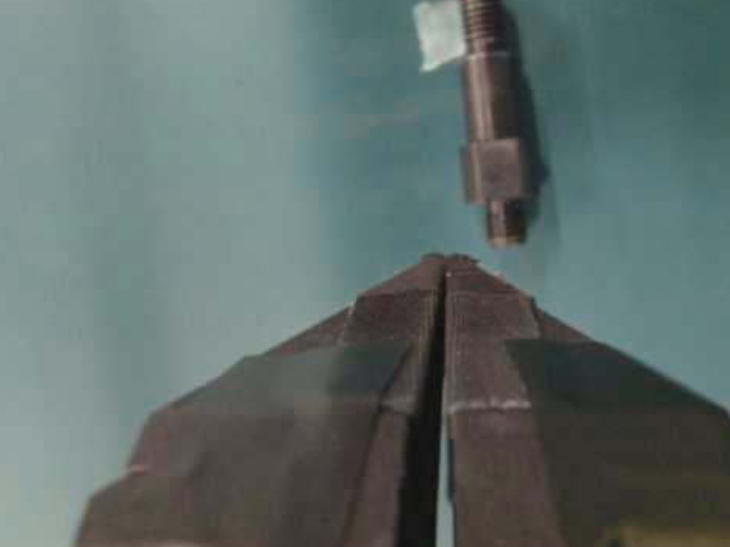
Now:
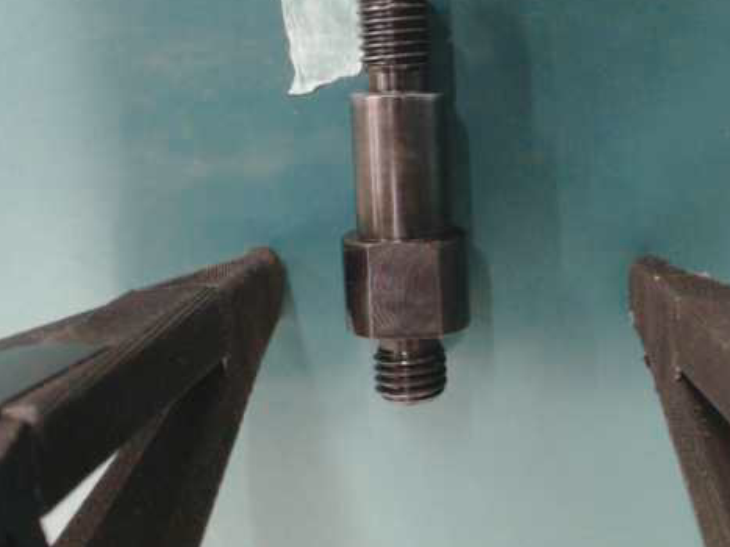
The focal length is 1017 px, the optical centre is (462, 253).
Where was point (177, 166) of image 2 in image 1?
[358, 120]
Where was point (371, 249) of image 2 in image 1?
[476, 147]
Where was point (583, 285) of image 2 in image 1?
[613, 178]
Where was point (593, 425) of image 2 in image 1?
[629, 274]
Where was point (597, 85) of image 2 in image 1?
[608, 49]
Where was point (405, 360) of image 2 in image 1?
[501, 215]
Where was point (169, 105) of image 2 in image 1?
[352, 84]
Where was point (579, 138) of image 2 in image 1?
[600, 83]
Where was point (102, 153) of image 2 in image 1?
[314, 116]
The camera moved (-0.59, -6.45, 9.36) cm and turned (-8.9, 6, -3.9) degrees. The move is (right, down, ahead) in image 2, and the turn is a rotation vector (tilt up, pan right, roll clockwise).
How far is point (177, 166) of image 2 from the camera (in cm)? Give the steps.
In image 1: (358, 120)
Lens distortion: small
Without the rotation = (358, 120) rotated by (8.9, -6, 3.9) degrees = (259, -60)
Shift in y = -60 - 166 = -226 px
Pixels from centre = -60 - 253 = -313 px
Depth = (focal length · move down - pixels from centre · move ahead) / shift = (1017 · (-6.45) - (-313) · 9.36) / (-226) = (-6559.65 - (-2929.68)) / (-226) = -3629.97 / (-226) = 16.1 cm
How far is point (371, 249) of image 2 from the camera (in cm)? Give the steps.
In image 1: (476, 147)
Lens distortion: small
Without the rotation = (476, 147) rotated by (8.9, -6, 3.9) degrees = (381, -20)
Shift in y = -20 - 249 = -269 px
Pixels from centre = -20 - 253 = -273 px
Depth = (focal length · move down - pixels from centre · move ahead) / shift = (1017 · (-6.45) - (-273) · 9.36) / (-269) = (-6559.65 - (-2555.28)) / (-269) = -4004.37 / (-269) = 14.9 cm
